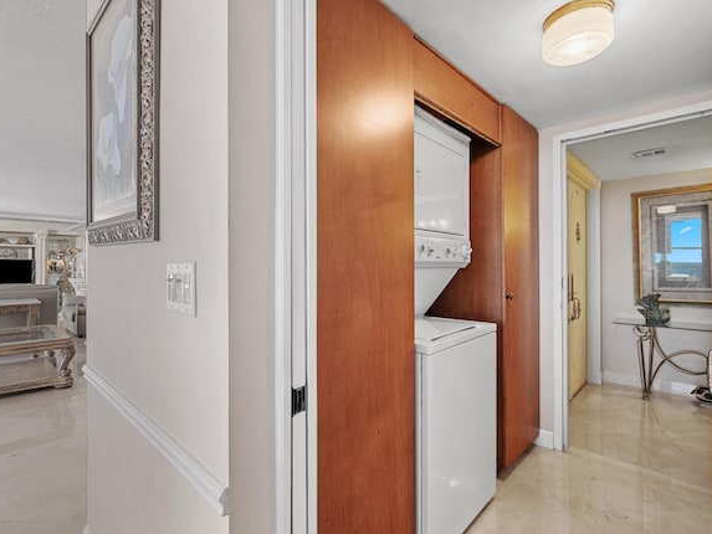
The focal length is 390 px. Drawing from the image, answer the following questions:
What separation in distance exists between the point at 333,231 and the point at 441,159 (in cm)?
103

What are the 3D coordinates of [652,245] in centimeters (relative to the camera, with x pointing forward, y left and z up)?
(380, -283, 21)

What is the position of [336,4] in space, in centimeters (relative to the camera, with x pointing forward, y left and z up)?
(108, 6, 73)

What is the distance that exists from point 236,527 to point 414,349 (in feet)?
2.68

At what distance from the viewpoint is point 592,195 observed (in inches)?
159

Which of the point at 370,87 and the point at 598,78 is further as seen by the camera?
the point at 598,78

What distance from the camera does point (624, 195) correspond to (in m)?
3.98

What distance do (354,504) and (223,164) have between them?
1.00 m

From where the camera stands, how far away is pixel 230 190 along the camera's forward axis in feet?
2.73

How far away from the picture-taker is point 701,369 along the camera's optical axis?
3.49 metres

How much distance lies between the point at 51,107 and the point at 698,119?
4.32 metres

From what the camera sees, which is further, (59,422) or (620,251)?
(620,251)

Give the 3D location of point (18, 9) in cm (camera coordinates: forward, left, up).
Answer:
(159, 142, 108)

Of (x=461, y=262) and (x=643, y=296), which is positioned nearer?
(x=461, y=262)

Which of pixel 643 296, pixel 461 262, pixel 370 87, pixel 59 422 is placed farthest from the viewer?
pixel 643 296

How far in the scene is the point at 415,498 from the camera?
144 cm

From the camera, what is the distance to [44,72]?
7.11 ft

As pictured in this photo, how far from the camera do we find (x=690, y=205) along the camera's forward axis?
11.9 ft

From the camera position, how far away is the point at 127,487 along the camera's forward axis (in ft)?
4.20

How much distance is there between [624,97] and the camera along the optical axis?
2.18m

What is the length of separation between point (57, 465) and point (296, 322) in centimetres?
258

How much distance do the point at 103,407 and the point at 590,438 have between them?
2.97 metres

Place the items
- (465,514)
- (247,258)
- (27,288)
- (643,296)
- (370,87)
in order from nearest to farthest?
(247,258)
(370,87)
(465,514)
(643,296)
(27,288)
